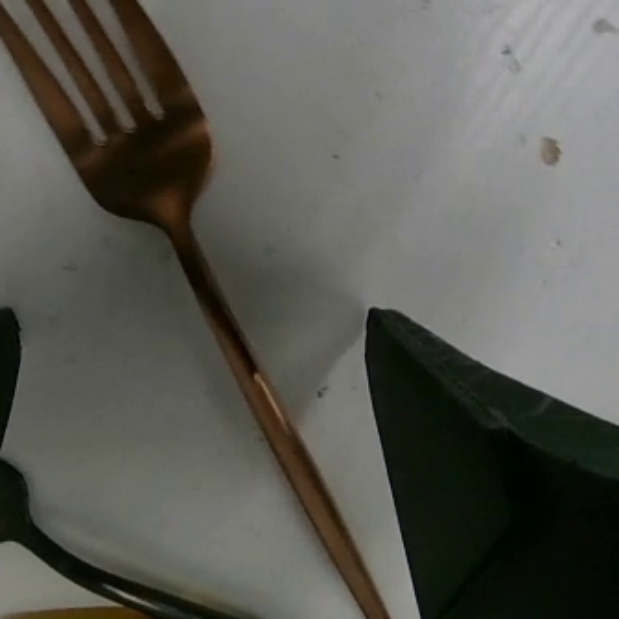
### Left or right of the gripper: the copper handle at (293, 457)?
right

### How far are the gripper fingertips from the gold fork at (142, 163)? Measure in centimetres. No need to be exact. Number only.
4

